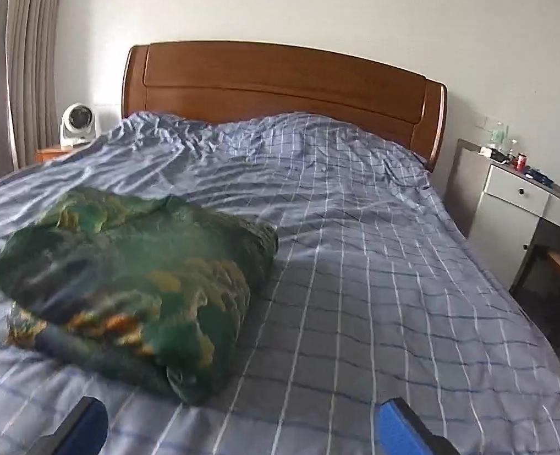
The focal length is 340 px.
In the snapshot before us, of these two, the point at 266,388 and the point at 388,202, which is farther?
the point at 388,202

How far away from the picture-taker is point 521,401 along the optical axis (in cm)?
33.2

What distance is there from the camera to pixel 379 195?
1167mm

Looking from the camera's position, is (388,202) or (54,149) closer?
(388,202)

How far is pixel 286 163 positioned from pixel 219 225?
3.149 feet

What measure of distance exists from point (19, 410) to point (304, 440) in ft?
0.902

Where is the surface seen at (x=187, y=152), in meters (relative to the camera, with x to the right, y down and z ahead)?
(-0.361, -0.311, 1.314)

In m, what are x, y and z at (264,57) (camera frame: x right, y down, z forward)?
(-0.053, -0.911, 1.645)

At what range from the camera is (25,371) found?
0.254 meters

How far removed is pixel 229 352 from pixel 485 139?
2.016 m

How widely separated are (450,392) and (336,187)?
0.871 metres

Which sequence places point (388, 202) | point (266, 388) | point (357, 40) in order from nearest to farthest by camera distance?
point (266, 388), point (388, 202), point (357, 40)

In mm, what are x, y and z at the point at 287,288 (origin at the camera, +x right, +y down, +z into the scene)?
(11, 89, 495)

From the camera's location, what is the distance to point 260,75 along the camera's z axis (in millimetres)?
1668

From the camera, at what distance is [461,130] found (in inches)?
67.70

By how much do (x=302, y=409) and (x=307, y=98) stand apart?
5.341ft

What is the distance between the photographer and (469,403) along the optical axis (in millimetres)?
334

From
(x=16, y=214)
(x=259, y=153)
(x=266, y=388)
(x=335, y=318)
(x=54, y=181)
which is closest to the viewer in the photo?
(x=266, y=388)

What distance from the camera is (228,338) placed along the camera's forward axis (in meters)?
0.299

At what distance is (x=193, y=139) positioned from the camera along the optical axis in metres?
1.480

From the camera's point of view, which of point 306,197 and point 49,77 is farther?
point 49,77

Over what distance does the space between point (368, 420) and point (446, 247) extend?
25.46 inches

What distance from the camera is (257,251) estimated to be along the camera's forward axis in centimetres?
43.0
